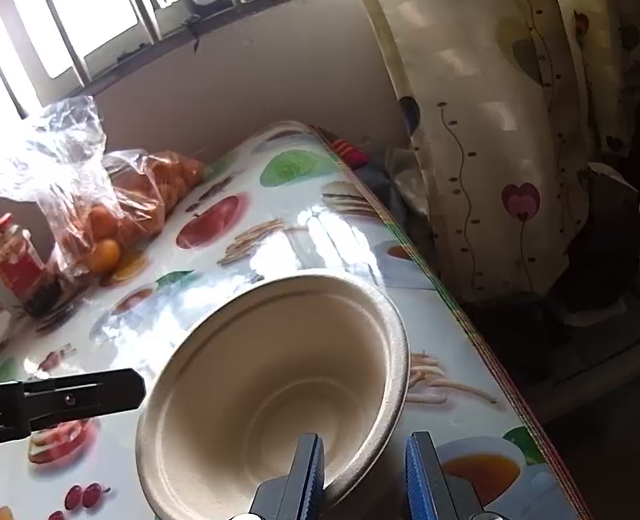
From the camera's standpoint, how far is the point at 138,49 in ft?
1.93

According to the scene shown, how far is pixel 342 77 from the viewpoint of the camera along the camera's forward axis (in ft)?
2.06

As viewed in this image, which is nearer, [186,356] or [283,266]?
[186,356]

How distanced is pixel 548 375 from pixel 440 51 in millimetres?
437

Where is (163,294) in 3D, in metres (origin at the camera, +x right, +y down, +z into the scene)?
(-0.142, 0.026, 0.354)

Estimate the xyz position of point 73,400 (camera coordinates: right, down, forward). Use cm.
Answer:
(-9.9, 4.9, 13.4)

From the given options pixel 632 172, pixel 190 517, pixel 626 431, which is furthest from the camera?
pixel 632 172

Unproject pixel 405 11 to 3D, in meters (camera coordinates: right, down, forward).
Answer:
(0.078, -0.261, 0.362)

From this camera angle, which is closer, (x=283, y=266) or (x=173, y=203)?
(x=283, y=266)

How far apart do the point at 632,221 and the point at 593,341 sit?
7.44 inches

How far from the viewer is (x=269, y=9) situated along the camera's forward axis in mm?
564

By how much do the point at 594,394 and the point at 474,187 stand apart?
0.35 meters

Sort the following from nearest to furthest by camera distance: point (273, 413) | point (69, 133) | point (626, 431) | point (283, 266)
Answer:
point (273, 413) → point (283, 266) → point (69, 133) → point (626, 431)

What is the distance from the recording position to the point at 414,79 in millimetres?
398

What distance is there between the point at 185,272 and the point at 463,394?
28.0cm

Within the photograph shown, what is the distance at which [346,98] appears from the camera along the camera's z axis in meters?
0.65

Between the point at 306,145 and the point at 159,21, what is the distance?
1.256 feet

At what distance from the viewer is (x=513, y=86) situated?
13.32 inches

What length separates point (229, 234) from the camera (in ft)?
1.27

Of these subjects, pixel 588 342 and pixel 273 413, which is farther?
pixel 588 342

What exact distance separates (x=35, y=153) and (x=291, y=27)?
416 millimetres

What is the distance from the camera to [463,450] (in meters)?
0.15

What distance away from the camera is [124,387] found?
158mm
